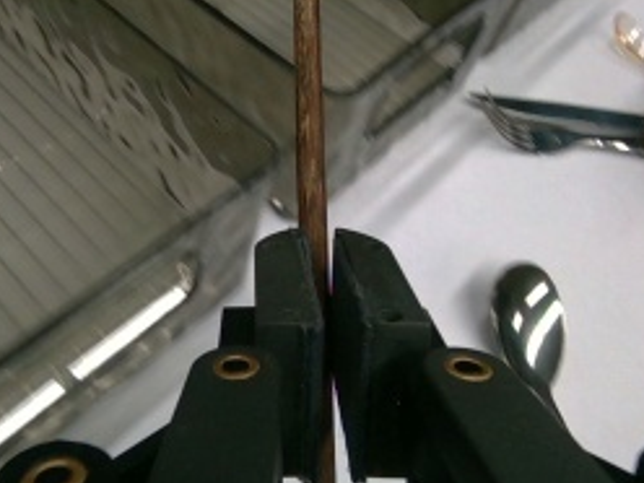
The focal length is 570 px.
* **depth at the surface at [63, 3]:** 203 millimeters
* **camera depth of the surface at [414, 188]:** 277 millimeters
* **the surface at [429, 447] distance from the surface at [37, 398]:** 116 millimeters
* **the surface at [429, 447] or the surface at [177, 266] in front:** the surface at [429, 447]
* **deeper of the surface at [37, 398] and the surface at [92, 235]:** the surface at [92, 235]
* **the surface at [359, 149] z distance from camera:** 242 millimeters
